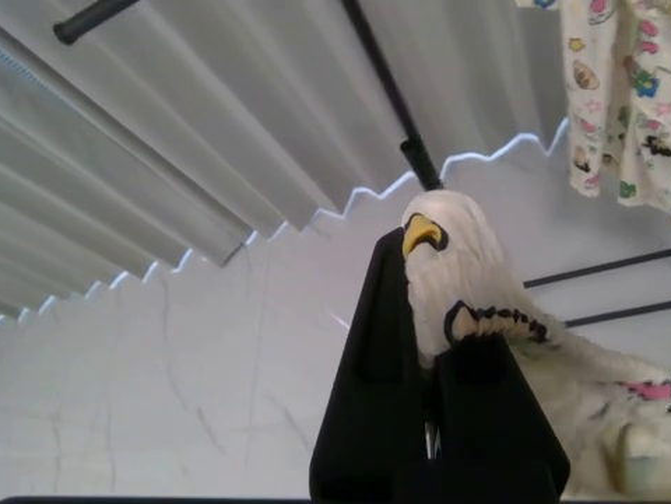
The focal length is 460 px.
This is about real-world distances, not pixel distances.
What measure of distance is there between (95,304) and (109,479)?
2.663 feet

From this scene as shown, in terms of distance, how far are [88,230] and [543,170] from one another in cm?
170.3

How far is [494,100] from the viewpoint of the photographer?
1350mm

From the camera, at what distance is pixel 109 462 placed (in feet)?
5.458

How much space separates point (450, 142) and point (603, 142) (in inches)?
29.73

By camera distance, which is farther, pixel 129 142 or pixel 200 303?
pixel 200 303

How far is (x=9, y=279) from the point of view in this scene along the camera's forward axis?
7.056ft

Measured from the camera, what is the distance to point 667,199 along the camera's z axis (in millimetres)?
763

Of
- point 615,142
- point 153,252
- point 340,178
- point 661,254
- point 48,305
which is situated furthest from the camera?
point 48,305

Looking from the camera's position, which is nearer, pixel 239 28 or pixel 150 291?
pixel 239 28

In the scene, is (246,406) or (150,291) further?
(150,291)

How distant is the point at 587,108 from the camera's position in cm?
71.9

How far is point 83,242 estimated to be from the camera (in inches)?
75.76

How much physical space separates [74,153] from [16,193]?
347 mm

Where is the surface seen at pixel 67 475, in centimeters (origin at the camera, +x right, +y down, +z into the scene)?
(-97.8, 82.1, 172.7)

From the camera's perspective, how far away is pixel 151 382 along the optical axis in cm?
175.9

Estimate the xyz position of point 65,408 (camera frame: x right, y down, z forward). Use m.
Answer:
(-1.090, 0.634, 1.909)

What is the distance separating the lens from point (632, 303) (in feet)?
3.608

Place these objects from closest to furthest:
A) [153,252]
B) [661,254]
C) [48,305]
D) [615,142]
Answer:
1. [615,142]
2. [661,254]
3. [153,252]
4. [48,305]

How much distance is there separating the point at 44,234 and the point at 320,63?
1.354m

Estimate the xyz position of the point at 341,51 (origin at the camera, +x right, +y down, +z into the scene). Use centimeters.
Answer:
(2.0, -54.0, 122.2)

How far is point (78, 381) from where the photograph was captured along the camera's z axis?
194.9cm

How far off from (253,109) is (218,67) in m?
0.153
